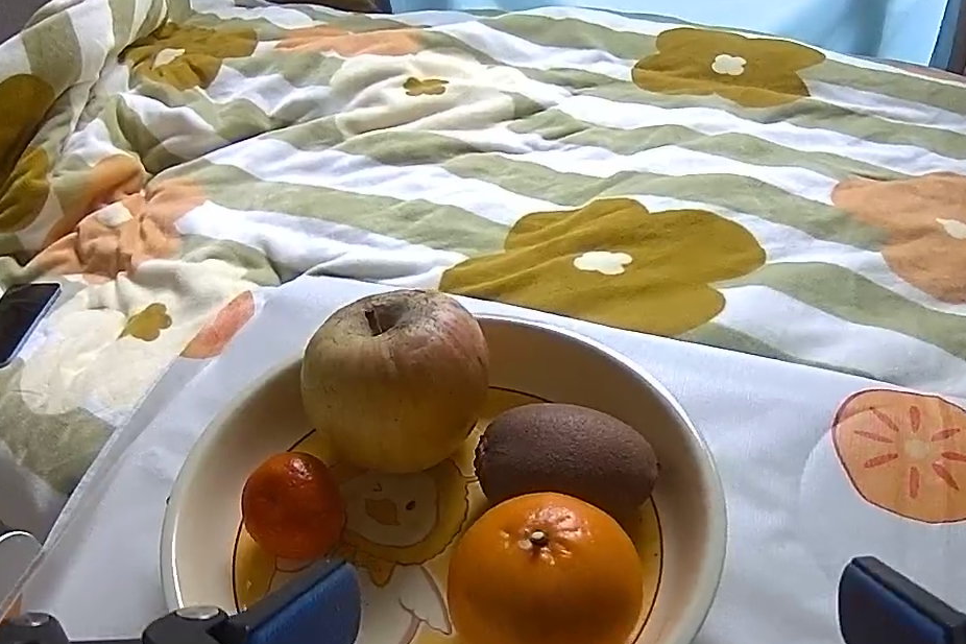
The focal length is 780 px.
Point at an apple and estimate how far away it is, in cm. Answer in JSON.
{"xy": [394, 382], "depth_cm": 26.1}
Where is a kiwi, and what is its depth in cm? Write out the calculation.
Position in the image: (565, 456)
Edge pixels: (476, 446), (657, 472)
Size in the image = √((657 − 476)² + (472 − 446)²) = 183 px
True size ≈ 6.5 cm
Depth = focal length × true size / size in the image = 780 × 6.5 / 183 = 27.7 cm
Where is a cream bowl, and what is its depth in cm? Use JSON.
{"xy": [702, 513], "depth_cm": 26.0}
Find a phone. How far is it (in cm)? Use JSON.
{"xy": [8, 327], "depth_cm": 64.2}
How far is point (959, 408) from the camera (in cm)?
34.9
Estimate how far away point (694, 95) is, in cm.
102.1
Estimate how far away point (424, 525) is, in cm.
28.4
